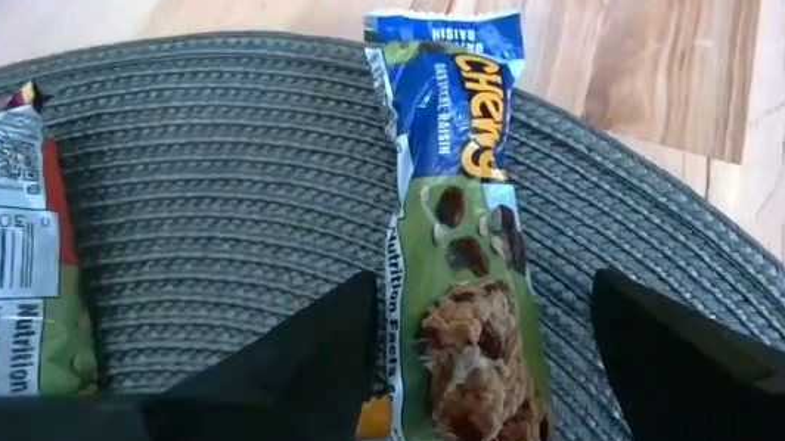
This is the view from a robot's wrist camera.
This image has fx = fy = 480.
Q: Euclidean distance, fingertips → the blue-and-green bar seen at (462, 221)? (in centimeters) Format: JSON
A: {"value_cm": 2.1}
